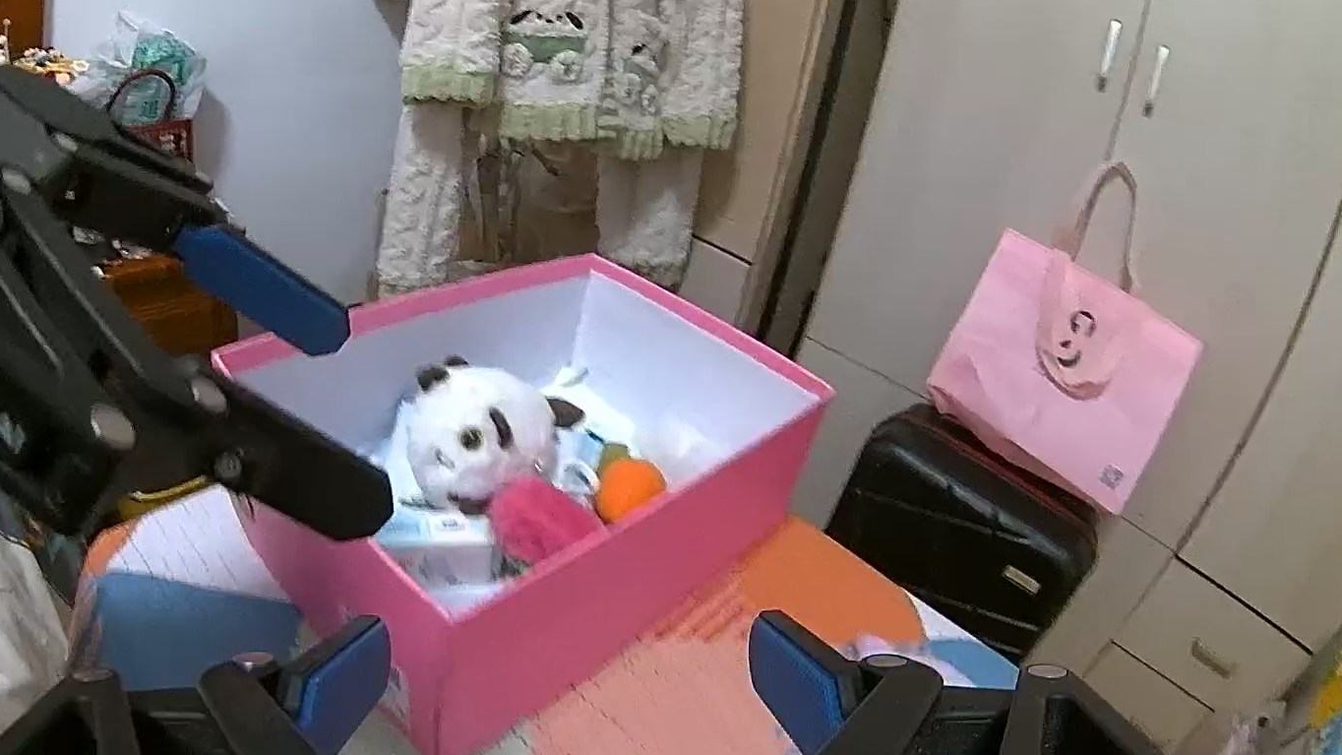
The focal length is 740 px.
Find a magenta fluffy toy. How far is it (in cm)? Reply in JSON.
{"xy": [539, 518], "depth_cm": 34.4}
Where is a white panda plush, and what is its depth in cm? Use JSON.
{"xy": [480, 429], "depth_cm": 35.9}
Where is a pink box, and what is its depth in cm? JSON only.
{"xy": [638, 625], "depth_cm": 37.3}
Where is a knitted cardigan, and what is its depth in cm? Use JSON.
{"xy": [579, 6], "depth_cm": 88.3}
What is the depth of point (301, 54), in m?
1.282
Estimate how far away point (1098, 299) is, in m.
0.739
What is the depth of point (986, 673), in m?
0.396
